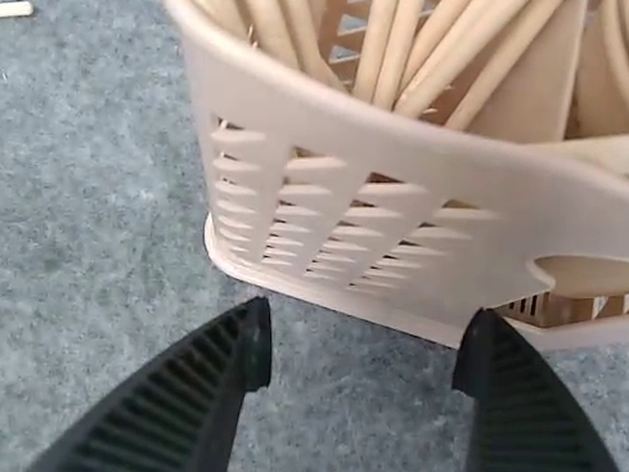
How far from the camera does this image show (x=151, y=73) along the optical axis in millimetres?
246

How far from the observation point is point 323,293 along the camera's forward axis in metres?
0.224

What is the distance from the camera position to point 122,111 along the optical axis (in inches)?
9.45

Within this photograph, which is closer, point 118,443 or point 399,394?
point 118,443

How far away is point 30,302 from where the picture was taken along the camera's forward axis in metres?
0.217

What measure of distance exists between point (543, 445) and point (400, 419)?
142mm

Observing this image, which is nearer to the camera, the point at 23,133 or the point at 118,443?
the point at 118,443

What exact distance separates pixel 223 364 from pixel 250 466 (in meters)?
0.117

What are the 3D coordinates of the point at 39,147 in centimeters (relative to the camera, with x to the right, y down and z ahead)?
(-11.0, -3.6, 23.2)

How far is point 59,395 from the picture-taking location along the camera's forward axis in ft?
0.691

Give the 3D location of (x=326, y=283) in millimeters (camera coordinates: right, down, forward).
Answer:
(4, 17, 210)

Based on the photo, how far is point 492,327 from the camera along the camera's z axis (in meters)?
0.123

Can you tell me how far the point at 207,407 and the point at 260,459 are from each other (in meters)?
0.126

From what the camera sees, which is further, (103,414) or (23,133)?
(23,133)

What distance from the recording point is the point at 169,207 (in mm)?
232

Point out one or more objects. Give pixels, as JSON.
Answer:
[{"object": "basket", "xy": [409, 198]}]

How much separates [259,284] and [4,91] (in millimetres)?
131

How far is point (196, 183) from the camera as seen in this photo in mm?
236
